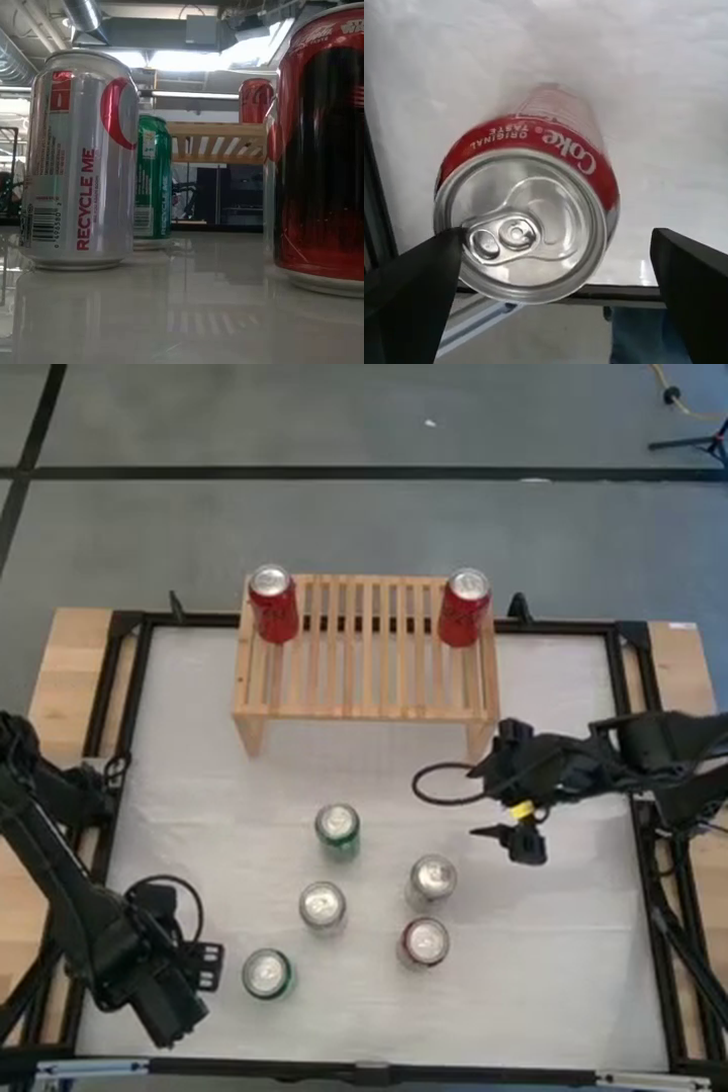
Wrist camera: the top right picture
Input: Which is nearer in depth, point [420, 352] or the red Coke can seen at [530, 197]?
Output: point [420, 352]
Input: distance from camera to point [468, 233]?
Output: about 10.3 centimeters
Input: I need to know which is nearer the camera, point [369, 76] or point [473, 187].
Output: point [473, 187]
